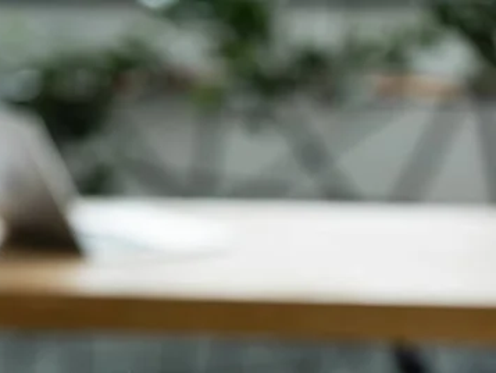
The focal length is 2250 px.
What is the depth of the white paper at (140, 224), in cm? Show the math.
Opposite edges: (73, 226), (224, 228)
True size ≈ 25.1 cm
Size in the image = √((224 − 73)² + (228 − 226)²) = 151 px
Depth = focal length × true size ÷ size in the image = 2250 × 25.1 ÷ 151 = 374.0 cm
